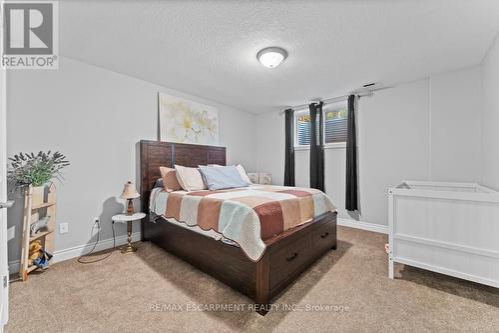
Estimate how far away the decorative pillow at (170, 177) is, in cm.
268.1
